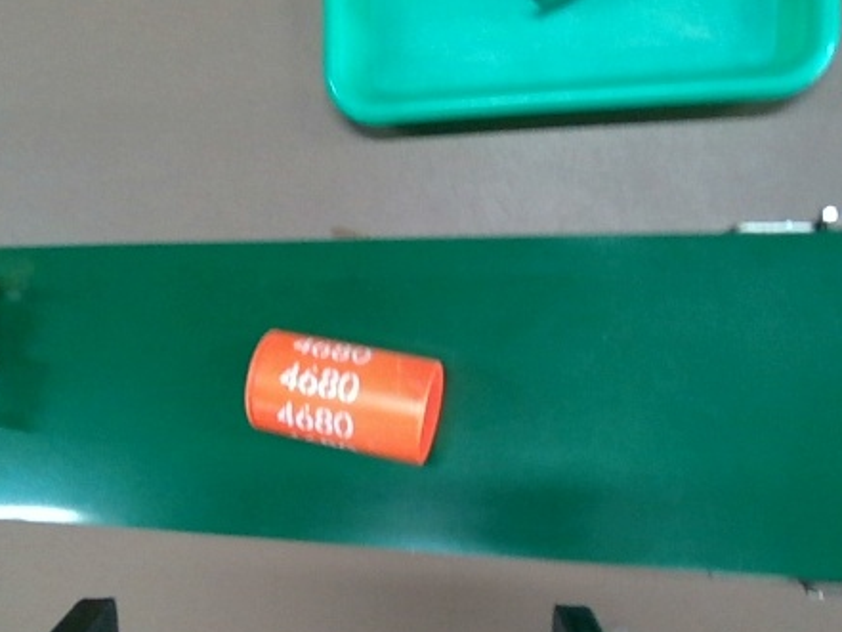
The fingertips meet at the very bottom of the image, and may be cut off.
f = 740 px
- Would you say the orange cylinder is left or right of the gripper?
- left
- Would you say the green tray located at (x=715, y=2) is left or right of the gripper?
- right
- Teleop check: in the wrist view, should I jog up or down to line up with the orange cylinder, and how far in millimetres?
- up by 26 mm
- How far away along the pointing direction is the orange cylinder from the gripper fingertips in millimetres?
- 161 mm
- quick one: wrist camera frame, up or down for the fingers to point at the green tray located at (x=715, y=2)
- up
